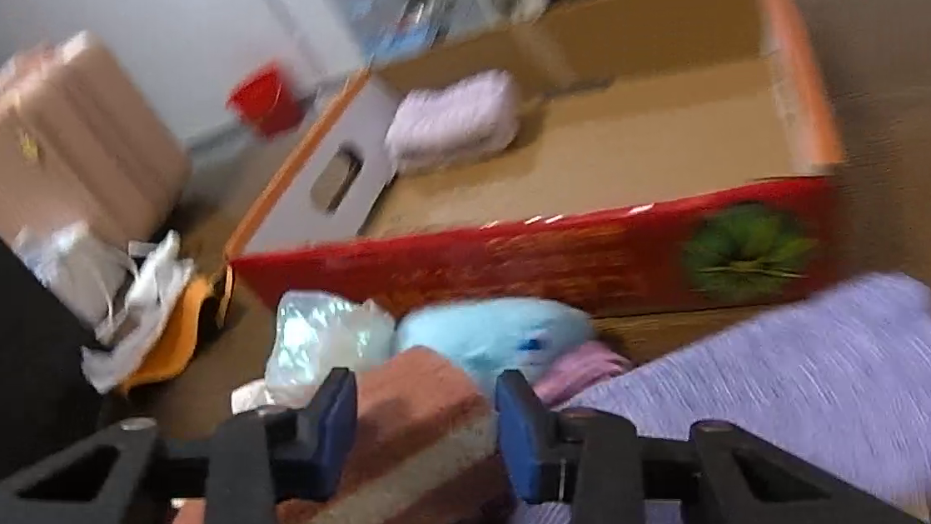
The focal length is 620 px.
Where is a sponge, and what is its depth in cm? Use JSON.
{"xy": [416, 406], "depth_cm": 15.2}
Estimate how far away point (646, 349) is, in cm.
25.9
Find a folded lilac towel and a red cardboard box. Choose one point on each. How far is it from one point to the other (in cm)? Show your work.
Folded lilac towel: pixel (454, 122), depth ≈ 42.7 cm
Red cardboard box: pixel (508, 256), depth ≈ 26.8 cm
Offset in the image plane ≈ 9.0 cm
Depth offset = 42.7 − 26.8 = 15.9 cm
Total distance = √(offset in the image plane² + depth offset²) = √(9.0² + 15.9²) = 18.3 cm
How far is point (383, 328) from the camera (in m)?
0.254
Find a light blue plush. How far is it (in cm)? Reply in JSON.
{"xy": [491, 331], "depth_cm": 23.7}
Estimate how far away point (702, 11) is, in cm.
36.9
